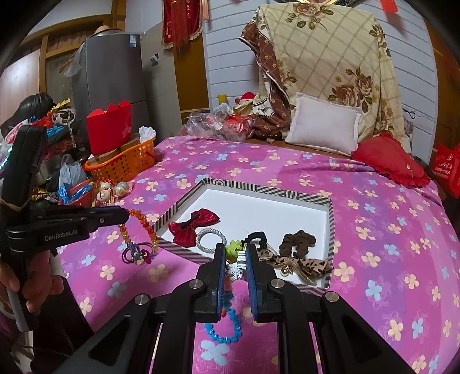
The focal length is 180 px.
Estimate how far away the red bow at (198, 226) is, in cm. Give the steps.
True size ≈ 10.3 cm
Endpoints: (174, 238), (219, 217)
Size in pixels = sqrt((219 - 174)^2 + (238 - 217)^2) = 50 px
Depth = focal length * true size / size in pixels = 180 * 10.3 / 50 = 37.1 cm
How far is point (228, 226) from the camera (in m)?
0.37
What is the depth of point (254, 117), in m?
1.01
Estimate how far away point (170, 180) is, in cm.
53.1
